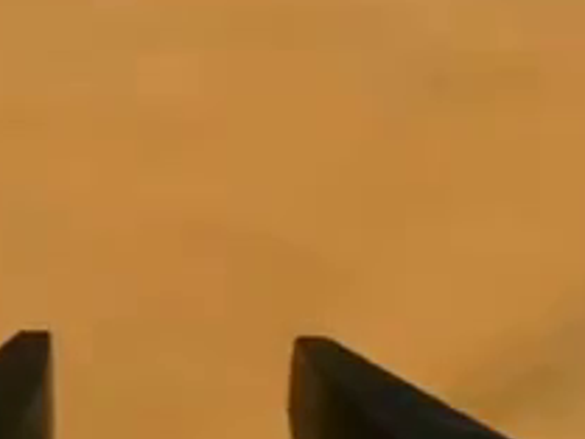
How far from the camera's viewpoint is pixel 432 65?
22.0 centimetres

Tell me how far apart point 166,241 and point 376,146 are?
52 mm

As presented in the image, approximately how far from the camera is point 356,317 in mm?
196

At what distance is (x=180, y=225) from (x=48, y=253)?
0.096 ft

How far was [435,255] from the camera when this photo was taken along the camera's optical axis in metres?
0.202

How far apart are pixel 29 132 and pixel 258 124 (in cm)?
5.2

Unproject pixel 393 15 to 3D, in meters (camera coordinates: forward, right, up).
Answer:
(0.224, 0.022, 0.048)

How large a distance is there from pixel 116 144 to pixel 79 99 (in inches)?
0.56

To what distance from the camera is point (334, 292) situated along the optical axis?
0.197 meters

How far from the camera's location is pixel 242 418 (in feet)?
0.607

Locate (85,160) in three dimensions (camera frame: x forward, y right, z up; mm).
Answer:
(199, -47, 13)

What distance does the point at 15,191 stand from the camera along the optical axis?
19.4 cm

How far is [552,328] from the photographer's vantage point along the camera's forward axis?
201 mm

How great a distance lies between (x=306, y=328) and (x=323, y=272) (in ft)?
0.042

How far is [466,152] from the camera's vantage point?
0.696 ft

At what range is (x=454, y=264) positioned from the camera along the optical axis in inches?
7.94

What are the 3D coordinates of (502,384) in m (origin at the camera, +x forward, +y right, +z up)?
(0.196, 0.041, -0.034)
